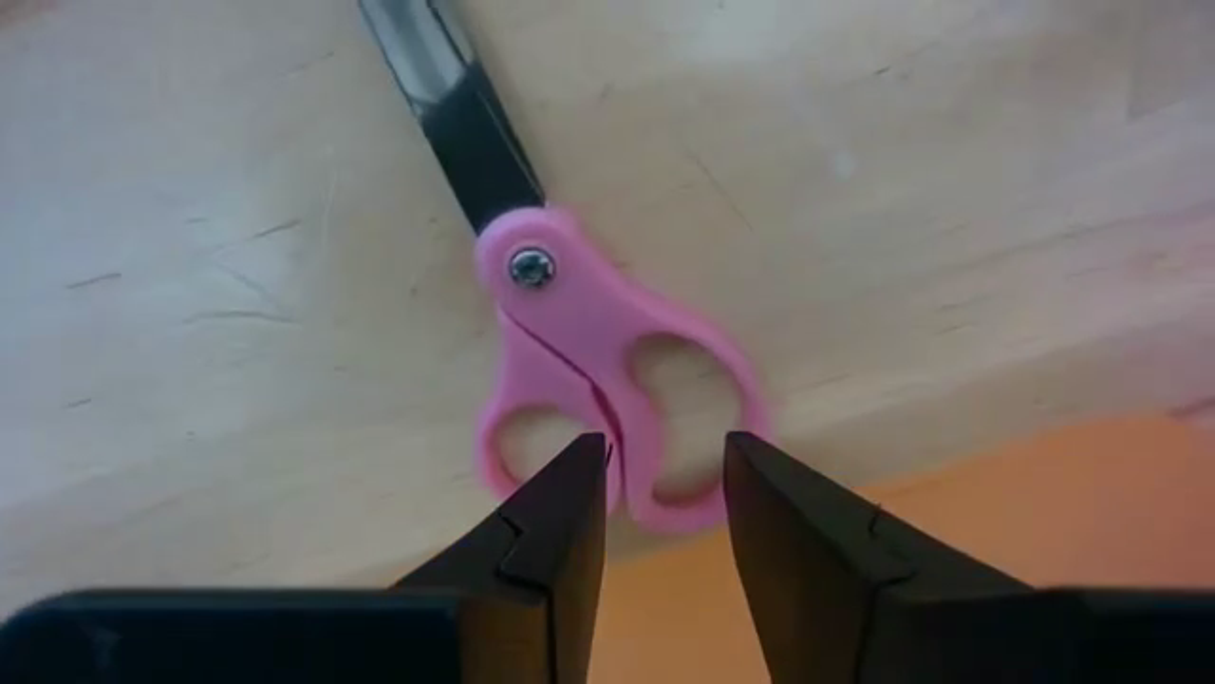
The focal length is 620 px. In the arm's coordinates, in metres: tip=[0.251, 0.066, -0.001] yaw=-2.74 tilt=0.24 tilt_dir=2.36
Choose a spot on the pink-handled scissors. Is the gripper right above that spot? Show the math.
Pink-handled scissors: pixel (578, 352)
Going straight down, the gripper lands at: (659, 414)
Error right in the image ≈ -0.015 m
Error up in the image ≈ 0.016 m
Image right, in the arm's axes = (cos(yaw), sin(yaw)) = (cos(-2.74), sin(-2.74)) = (-0.920, -0.391)
Image up, in the arm's axes = (-sin(yaw), cos(yaw)) = (0.391, -0.920)
Move = error right × image right + error up × image up = -0.015 × (-0.920, -0.391) + 0.016 × (0.391, -0.920) = (0.020, -0.009) m
Target = tip + move = (0.251, 0.066) + (0.020, -0.009) = (0.271, 0.057) m
Length of the move = √(0.020² + (-0.009)²) = 0.022 m
Lined up (within 0.02 m)? 0.022 ≥ 0.02, so no
